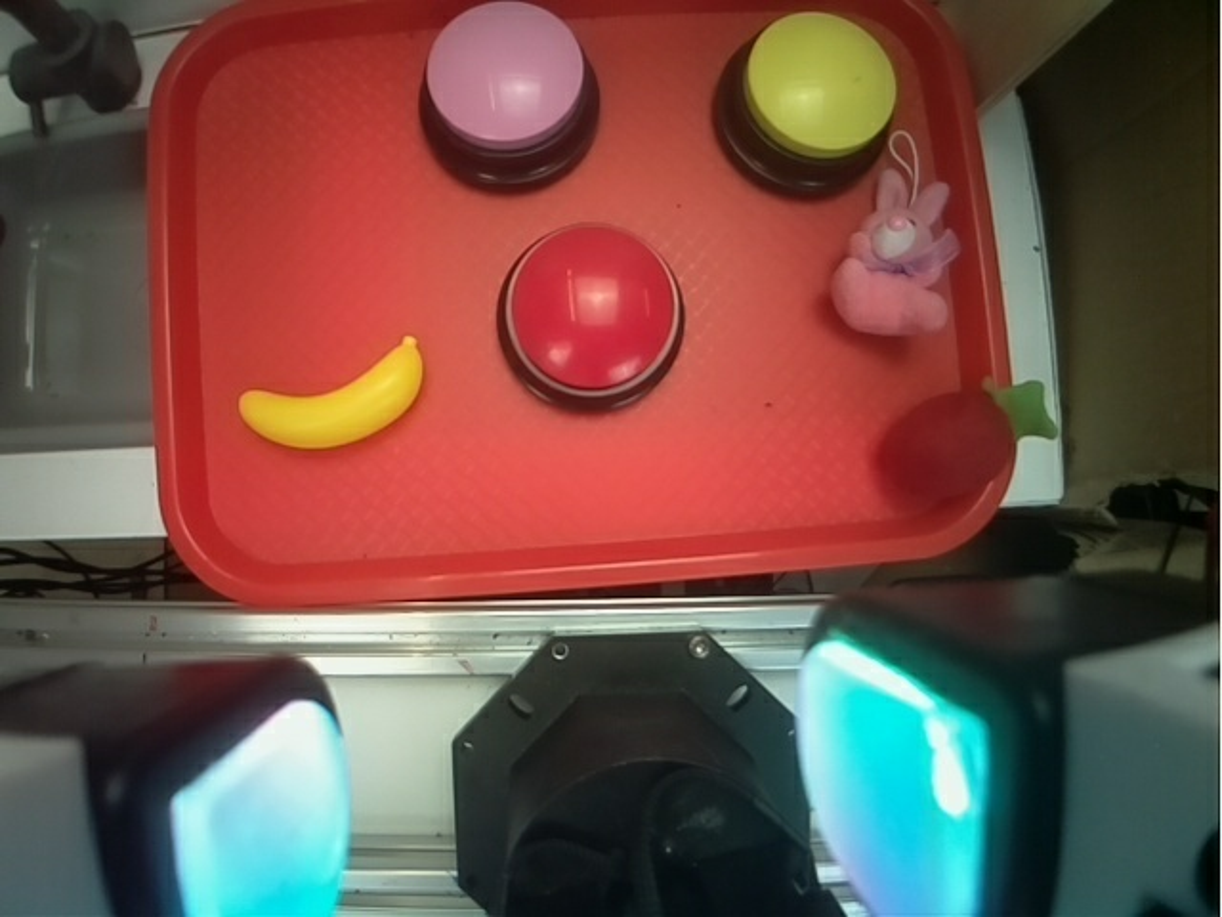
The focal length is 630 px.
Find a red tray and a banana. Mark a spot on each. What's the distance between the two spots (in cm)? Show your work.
Red tray: pixel (210, 554), depth ≈ 28.8 cm
Banana: pixel (337, 402), depth ≈ 27.8 cm
Difference across the image ≈ 9.6 cm
Depth difference = 28.8 − 27.8 = 1.0 cm
Distance = √(difference across the image² + depth difference²) = √(9.6² + 1.0²) = 9.7 cm
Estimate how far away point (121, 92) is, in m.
0.299
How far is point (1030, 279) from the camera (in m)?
0.319
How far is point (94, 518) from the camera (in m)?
0.305
